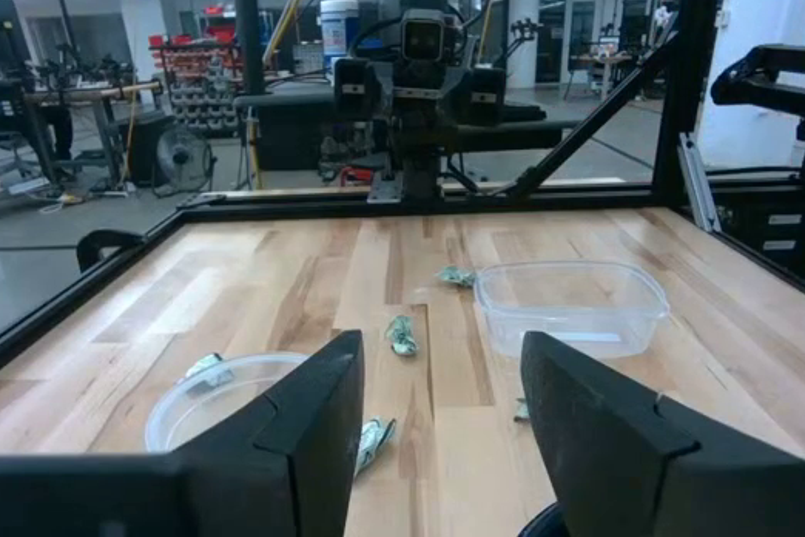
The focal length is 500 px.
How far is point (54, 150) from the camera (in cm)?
338.1
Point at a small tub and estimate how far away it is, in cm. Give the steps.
Position in the image: (596, 304)
Endpoints: (483, 309), (668, 309)
Apparent size = 668 − 483 = 185 px
Real size ≈ 15.6 cm
Distance = focal length × real size / apparent size = 500 × 15.6 / 185 = 42.2 cm
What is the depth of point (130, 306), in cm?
49.1
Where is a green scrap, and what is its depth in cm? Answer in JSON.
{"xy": [400, 329], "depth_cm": 42.4}
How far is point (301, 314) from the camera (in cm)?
46.4
